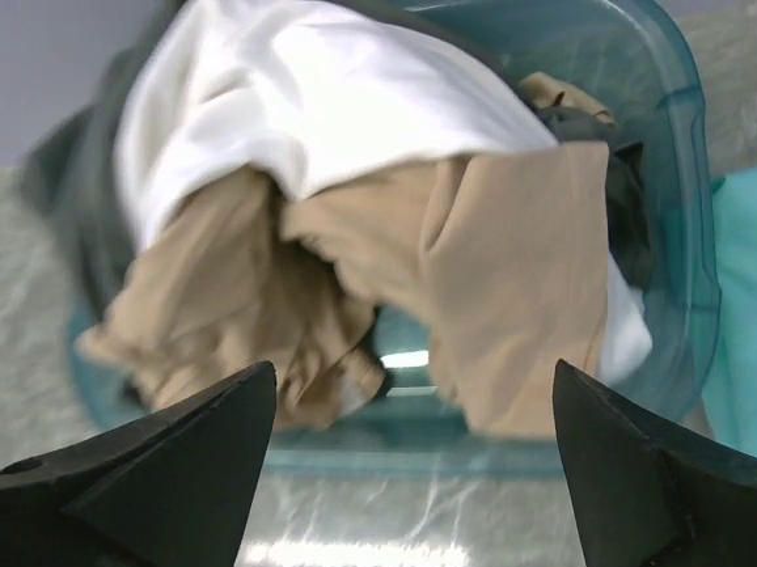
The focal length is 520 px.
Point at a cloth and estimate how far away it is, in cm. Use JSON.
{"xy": [237, 88], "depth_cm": 23.5}
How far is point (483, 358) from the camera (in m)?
0.232
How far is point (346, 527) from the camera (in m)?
0.347
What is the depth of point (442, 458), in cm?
25.1
